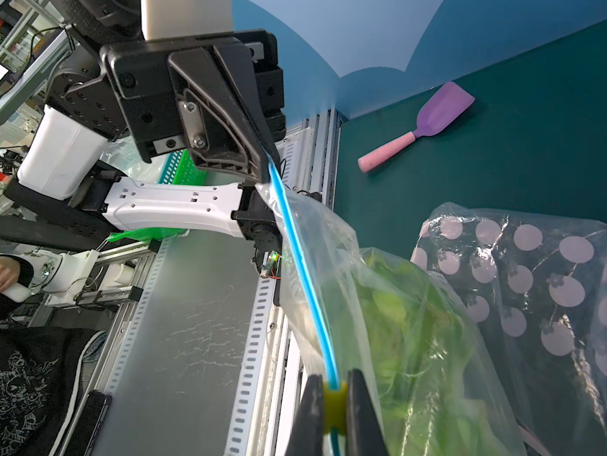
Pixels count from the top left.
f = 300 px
1. Order the yellow slider near 333,399 and point 583,83 by distance to the camera: which is closest?
yellow slider near 333,399
2. How far from the camera would you say point 164,90 is (m)? Leave out the unit.
0.162
3. How far into the scene is point 367,33, counting from the camera (m)? Leave out the unit.
0.515
4. How far into the scene is point 358,18, counting from the camera (m)? Leave out the unit.
0.500
